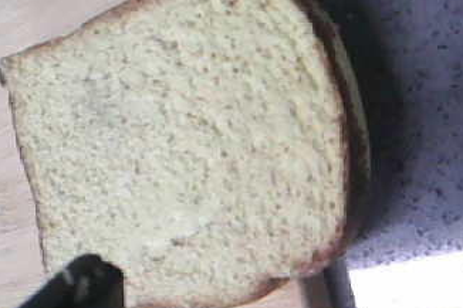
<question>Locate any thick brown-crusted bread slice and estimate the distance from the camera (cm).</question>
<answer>(192, 141), 23.6 centimeters</answer>
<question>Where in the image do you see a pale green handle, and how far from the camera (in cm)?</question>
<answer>not in this picture</answer>
